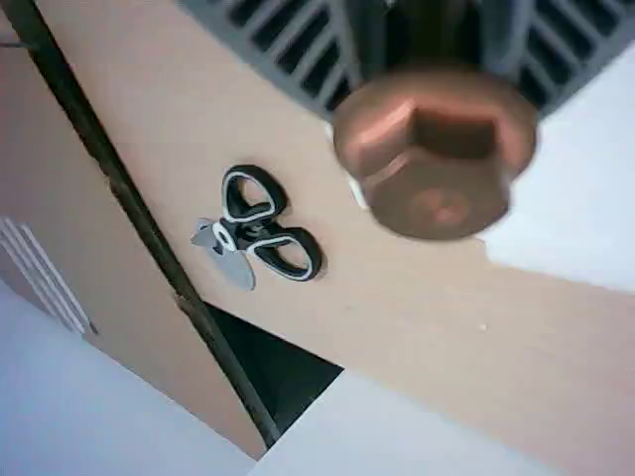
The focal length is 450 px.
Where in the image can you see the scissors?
[260,233]

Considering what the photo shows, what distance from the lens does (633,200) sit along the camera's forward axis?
0.09 m

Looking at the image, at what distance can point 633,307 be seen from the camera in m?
0.11
